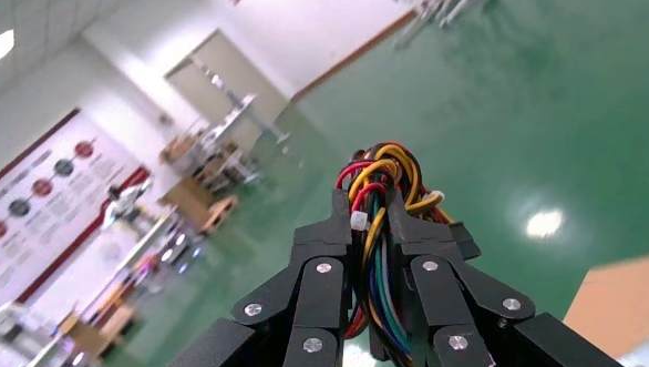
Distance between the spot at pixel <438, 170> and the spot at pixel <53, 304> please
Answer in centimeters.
about 517.0cm

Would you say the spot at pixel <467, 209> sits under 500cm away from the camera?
yes

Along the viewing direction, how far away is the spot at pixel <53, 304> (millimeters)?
about 5946mm

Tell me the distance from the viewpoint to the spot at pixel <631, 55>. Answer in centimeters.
about 257.8cm

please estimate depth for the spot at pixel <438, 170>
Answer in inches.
about 127.8in

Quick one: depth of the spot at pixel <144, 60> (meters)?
about 7.648m

